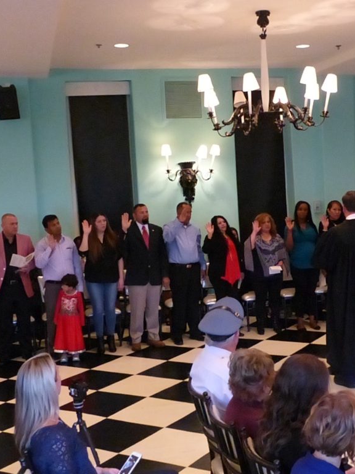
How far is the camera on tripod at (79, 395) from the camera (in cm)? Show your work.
Edge pixels: (77, 381), (80, 409)
Real span ≈ 11.8 cm
Span in pixels = √((80 − 77)² + (409 − 381)²) = 28 px
Focal length ≈ 680 px
Depth = focal length × real span ÷ span in pixels = 680 × 11.8 ÷ 28 = 286.6 cm
